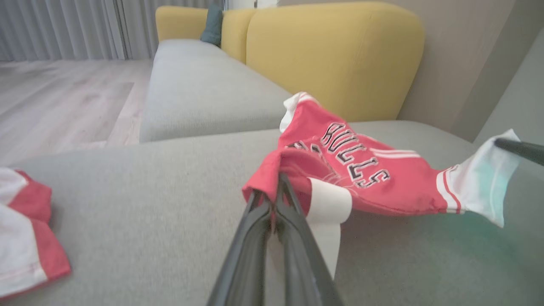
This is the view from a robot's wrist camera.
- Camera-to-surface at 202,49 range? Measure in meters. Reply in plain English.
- Looks like 1.602 m.
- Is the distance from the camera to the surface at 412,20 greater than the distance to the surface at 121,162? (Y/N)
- Y
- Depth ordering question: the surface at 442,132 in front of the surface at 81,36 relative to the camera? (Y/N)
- Y
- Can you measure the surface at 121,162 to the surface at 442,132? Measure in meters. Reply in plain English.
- About 0.780 m apart.
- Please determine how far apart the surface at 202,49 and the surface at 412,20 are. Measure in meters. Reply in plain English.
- That's roughly 1.460 m.
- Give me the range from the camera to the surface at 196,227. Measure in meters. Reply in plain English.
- Estimated at 0.229 m.
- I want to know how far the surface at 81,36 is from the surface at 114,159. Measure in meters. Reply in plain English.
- The distance is about 3.541 m.
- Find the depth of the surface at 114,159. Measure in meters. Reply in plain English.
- Looks like 0.328 m.
